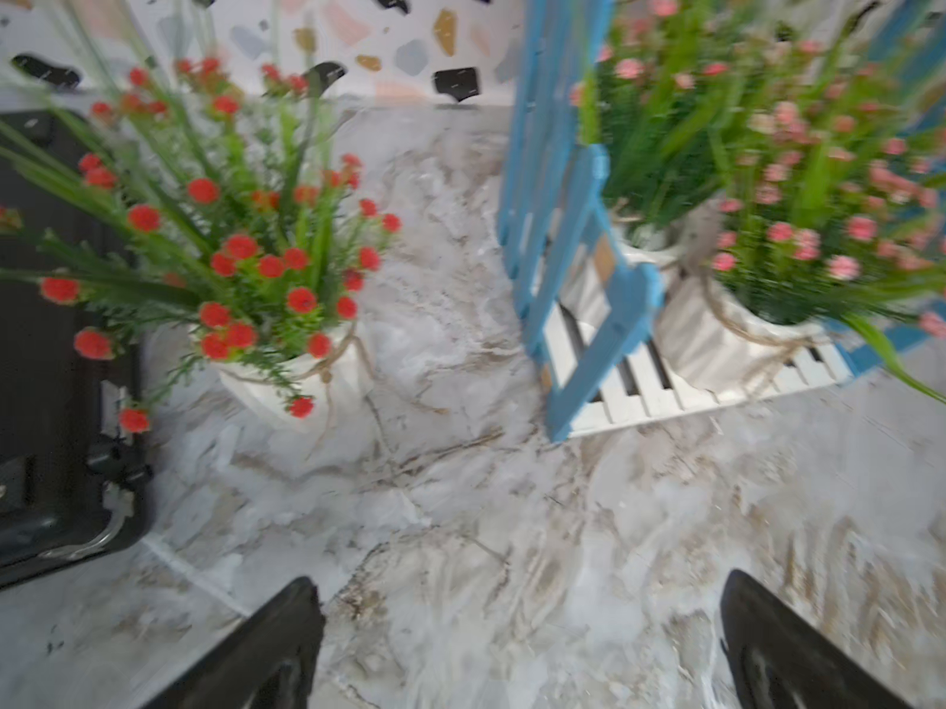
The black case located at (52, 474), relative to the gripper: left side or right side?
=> left
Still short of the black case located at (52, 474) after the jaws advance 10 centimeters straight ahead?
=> no
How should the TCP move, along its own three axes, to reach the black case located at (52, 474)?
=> 22.2 centimeters to the left, 3.8 centimeters down, 8.4 centimeters forward
